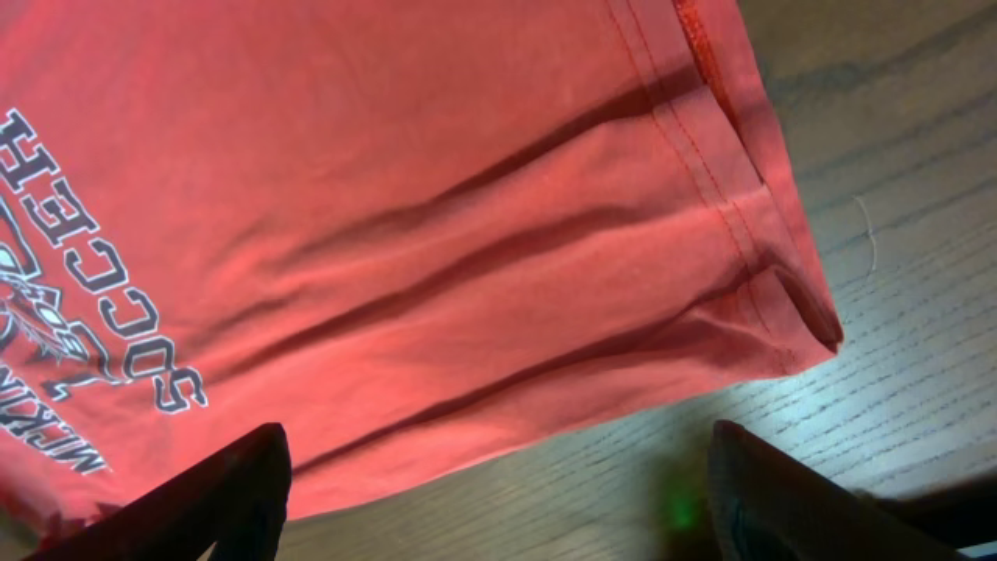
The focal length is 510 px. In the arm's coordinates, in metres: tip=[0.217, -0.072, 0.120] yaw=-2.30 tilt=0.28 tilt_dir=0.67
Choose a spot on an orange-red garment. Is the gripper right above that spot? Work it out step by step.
Orange-red garment: at (407, 226)
Going straight down, the gripper lands at: (580, 247)
Error right in the image ≈ -0.081 m
Error up in the image ≈ 0.003 m
Image right, in the arm's axes = (cos(yaw), sin(yaw)) = (cos(-2.30), sin(-2.30)) = (-0.666, -0.746)
Image up, in the arm's axes = (-sin(yaw), cos(yaw)) = (0.746, -0.666)
Move = error right × image right + error up × image up = -0.081 × (-0.666, -0.746) + 0.003 × (0.746, -0.666) = (0.056, 0.058) m
Target = tip + move = (0.217, -0.072) + (0.056, 0.058) = (0.273, -0.014) m
Length of the move = √(0.056² + 0.058²) = 0.081 m
Lined up (within 0.02 m)? 0.081 ≥ 0.02, so no
